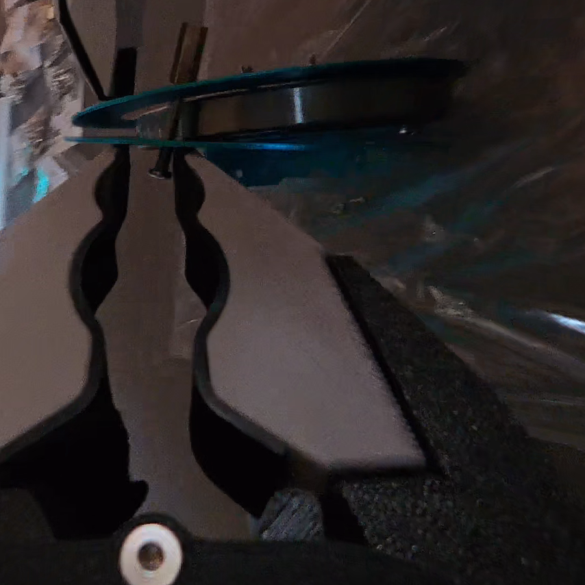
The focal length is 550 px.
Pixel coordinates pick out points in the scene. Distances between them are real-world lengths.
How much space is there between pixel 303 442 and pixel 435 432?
16mm

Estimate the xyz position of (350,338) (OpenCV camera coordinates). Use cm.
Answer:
(0.7, 0.6, 8.6)

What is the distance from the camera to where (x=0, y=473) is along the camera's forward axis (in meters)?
0.061

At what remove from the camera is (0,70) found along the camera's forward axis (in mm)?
366

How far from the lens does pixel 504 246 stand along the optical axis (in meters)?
0.199

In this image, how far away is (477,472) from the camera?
0.243ft

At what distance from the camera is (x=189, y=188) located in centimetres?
11.9

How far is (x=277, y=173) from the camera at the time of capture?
16.3 cm

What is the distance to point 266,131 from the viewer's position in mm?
131

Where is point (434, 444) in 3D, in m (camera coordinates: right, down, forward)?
(0.015, 0.017, 0.076)

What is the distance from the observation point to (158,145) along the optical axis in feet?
0.414

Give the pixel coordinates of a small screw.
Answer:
(161, 170)
